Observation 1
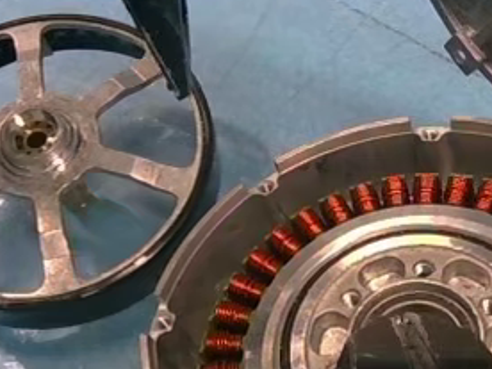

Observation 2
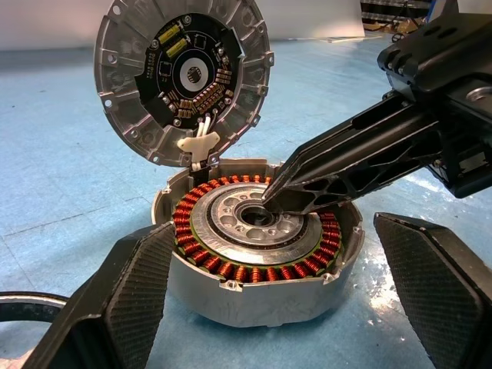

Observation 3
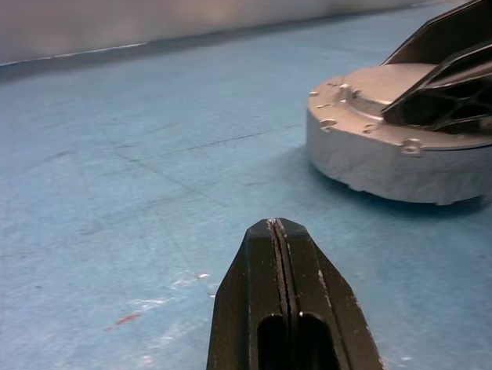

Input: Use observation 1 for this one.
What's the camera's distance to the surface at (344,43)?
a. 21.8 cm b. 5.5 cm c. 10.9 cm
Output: a
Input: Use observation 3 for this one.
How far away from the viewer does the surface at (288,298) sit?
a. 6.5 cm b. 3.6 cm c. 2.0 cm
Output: a
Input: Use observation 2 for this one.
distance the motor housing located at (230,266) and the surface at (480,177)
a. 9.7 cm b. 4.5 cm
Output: a
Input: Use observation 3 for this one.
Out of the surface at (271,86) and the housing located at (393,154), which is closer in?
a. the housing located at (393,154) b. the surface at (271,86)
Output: a
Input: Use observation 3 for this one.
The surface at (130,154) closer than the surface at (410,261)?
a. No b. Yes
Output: a
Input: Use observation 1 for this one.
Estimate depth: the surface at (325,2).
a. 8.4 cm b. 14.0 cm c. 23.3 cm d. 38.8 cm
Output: c
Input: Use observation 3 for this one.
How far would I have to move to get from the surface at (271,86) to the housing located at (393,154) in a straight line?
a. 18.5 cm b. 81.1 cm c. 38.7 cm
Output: a
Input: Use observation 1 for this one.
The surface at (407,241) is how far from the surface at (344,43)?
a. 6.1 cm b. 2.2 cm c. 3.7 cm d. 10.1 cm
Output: d
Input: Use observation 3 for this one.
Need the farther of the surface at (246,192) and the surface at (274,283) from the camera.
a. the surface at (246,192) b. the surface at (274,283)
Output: a
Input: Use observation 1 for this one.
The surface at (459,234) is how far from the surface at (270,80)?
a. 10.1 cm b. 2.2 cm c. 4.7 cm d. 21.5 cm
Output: a
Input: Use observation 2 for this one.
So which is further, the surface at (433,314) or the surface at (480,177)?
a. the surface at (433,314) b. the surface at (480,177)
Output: b
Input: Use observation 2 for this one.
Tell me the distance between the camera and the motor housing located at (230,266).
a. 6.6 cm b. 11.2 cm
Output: b
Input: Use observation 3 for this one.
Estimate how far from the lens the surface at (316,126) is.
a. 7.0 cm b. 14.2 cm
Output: b
